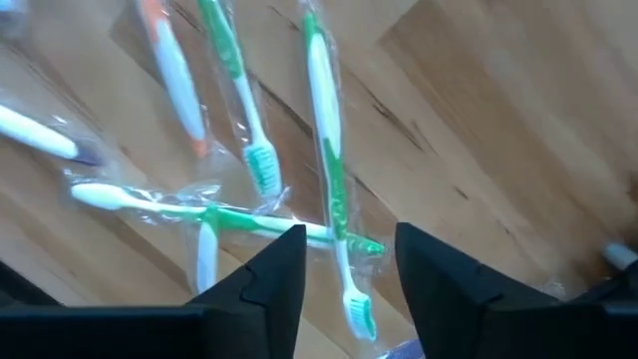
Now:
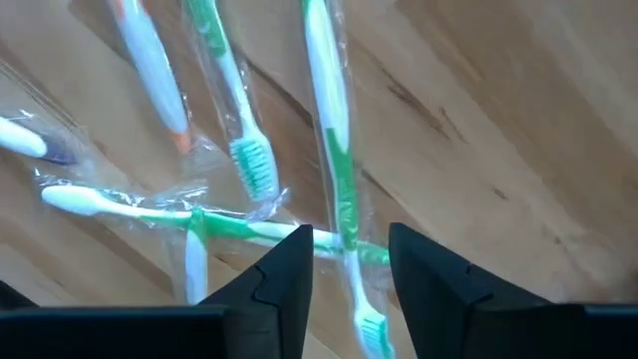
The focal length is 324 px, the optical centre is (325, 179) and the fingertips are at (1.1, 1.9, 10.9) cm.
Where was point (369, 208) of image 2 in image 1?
[356, 205]
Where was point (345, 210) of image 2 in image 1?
[336, 206]
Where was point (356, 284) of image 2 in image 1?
[344, 269]
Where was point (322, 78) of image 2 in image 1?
[320, 97]
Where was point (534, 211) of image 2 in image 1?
[490, 209]
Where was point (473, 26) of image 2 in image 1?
[438, 60]
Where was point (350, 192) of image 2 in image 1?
[341, 191]
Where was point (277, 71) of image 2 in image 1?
[283, 91]
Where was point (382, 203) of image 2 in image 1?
[366, 201]
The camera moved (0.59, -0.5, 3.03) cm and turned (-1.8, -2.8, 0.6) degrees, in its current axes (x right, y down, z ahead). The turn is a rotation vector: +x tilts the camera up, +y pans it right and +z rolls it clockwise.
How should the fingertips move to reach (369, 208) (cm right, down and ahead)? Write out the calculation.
In image 1: (356, 205)
Lens distortion: small
Without the rotation = (356, 205) rotated by (1.8, 2.8, -0.6) degrees = (372, 194)
Disparity in y = 194 − 208 = -14 px
Pixels from centre = 194 − 179 = 15 px
Depth = (focal length × move down − pixels from centre × move ahead) ÷ disparity = (324 × (-0.5) − 15 × 3.03) ÷ (-14) = (-162 − 45.45) ÷ (-14) = -207.45 ÷ (-14) = 14.8 cm
Right of the camera = (x − centre x) × depth ÷ focal length = (369 − 325) × 14.8 ÷ 324 = 2.0 cm
Down from the camera = (y − centre y) × depth ÷ focal length = (208 − 179) × 14.8 ÷ 324 = 1.3 cm
Offset = (right, down, depth) − fingertips = (2.0, 1.3, 14.8) − (1.1, 1.9, 10.9) = (0.9, -0.6, 3.9) cm
Between the fingers? no
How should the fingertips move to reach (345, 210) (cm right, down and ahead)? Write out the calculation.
In image 1: (336, 206)
Lens distortion: small
Without the rotation = (336, 206) rotated by (1.8, 2.8, -0.6) degrees = (352, 196)
Disparity in y = 196 − 210 = -14 px
Pixels from centre = 196 − 179 = 17 px
Depth = (focal length × move down − pixels from centre × move ahead) ÷ disparity = (324 × (-0.5) − 17 × 3.03) ÷ (-14) = (-162 − 51.51) ÷ (-14) = -213.51 ÷ (-14) = 15.3 cm
Right of the camera = (x − centre x) × depth ÷ focal length = (345 − 325) × 15.3 ÷ 324 = 0.9 cm
Down from the camera = (y − centre y) × depth ÷ focal length = (210 − 179) × 15.3 ÷ 324 = 1.5 cm
Offset = (right, down, depth) − fingertips = (0.9, 1.5, 15.3) − (1.1, 1.9, 10.9) = (-0.2, -0.4, 4.4) cm
Between the fingers? no
